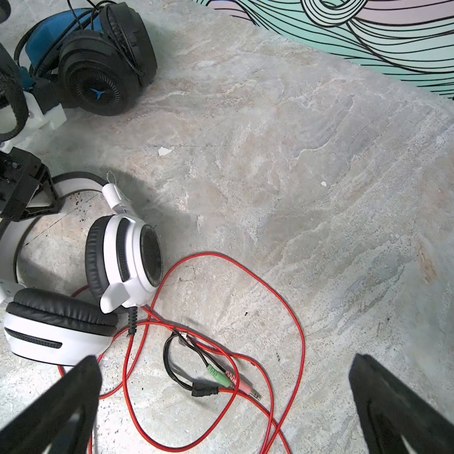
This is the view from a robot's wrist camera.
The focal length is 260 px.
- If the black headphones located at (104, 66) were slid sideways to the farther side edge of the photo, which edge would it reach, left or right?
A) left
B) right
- B)
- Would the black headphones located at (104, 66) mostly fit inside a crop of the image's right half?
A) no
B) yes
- A)
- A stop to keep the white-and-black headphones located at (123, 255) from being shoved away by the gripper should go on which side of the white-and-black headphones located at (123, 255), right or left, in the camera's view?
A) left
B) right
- A)
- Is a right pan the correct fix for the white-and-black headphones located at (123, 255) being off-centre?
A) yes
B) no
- B)
